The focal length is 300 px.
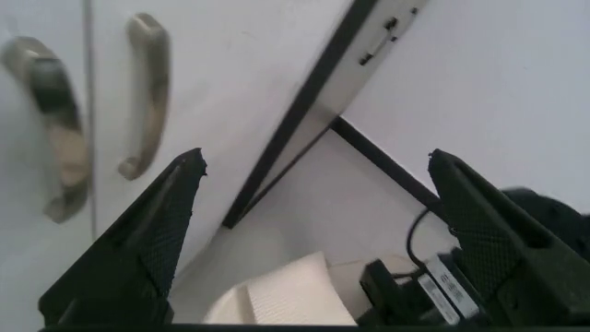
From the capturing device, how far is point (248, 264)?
0.786m

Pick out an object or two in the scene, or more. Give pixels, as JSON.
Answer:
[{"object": "handles", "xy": [147, 92]}]

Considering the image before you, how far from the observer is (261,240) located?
84.2cm
